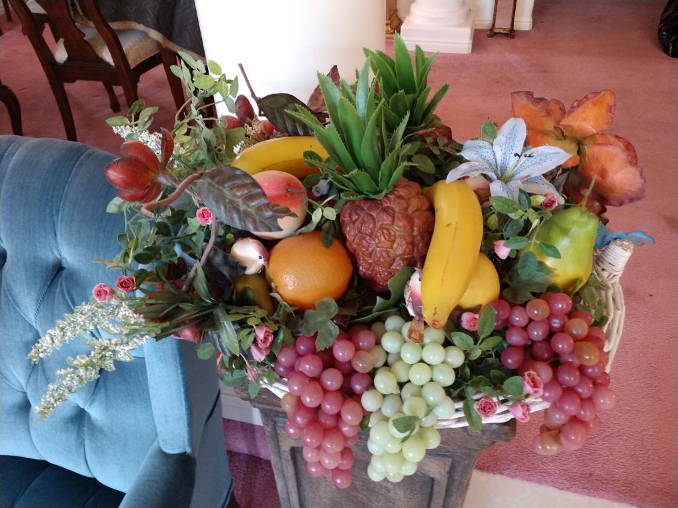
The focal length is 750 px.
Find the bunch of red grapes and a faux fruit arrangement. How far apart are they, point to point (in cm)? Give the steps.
Bunch of red grapes: pixel (559, 366), depth ≈ 70.1 cm
Faux fruit arrangement: pixel (372, 259), depth ≈ 72.1 cm
Gap across the image ≈ 19.9 cm
Depth gap = 72.1 - 70.1 = 2.0 cm
Distance = √(gap across the image² + depth gap²) = √(19.9² + 2.0²) = 20.0 cm
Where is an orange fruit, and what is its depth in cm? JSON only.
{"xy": [308, 270], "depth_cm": 71.1}
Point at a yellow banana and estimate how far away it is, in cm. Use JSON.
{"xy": [450, 250], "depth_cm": 69.7}
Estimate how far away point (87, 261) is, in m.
0.948
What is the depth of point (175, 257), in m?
0.785
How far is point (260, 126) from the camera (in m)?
0.866
